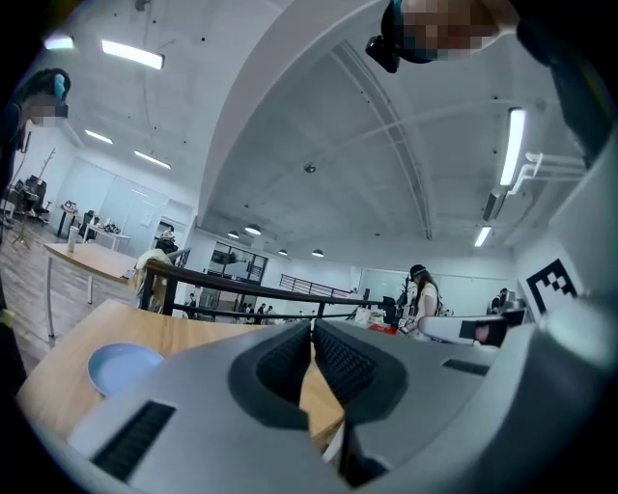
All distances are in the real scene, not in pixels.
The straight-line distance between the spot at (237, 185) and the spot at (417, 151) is 4.51 m.
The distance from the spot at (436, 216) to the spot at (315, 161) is 3.48 m.
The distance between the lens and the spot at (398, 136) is 1.59 m.
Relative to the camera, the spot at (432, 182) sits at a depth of 2.18 m.
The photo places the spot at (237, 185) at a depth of 3.95 m.
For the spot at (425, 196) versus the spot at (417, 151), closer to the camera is the spot at (417, 151).
